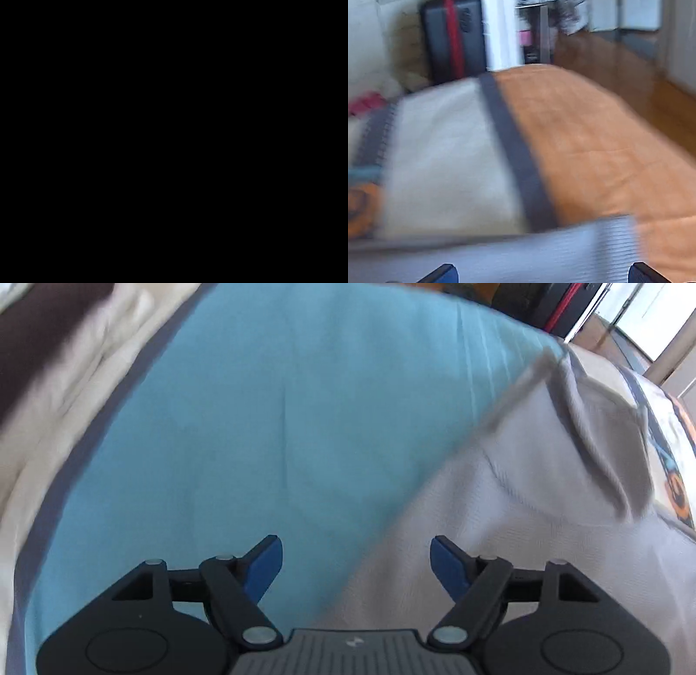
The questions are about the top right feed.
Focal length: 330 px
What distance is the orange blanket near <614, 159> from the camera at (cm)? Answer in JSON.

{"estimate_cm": 34}

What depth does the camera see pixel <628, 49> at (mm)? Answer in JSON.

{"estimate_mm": 2112}

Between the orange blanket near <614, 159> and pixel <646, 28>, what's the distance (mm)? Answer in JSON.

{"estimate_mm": 2412}

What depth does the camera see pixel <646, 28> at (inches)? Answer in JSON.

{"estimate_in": 95}

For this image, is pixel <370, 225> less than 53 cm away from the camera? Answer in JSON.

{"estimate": true}

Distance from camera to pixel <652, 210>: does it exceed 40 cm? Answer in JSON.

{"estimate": false}

